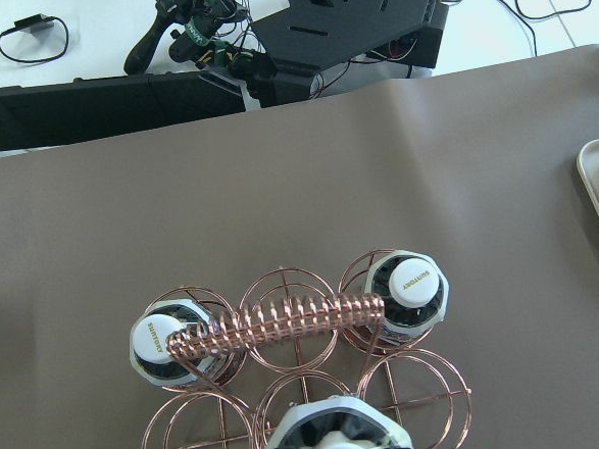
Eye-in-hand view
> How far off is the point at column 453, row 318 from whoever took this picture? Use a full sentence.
From the lens, the point at column 453, row 318 is about 50.9 centimeters away.
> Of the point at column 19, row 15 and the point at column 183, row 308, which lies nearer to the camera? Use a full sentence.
Between the point at column 19, row 15 and the point at column 183, row 308, the one closer to the camera is the point at column 183, row 308.
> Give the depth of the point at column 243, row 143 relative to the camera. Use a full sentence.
In this image, the depth of the point at column 243, row 143 is roughly 59.9 centimeters.
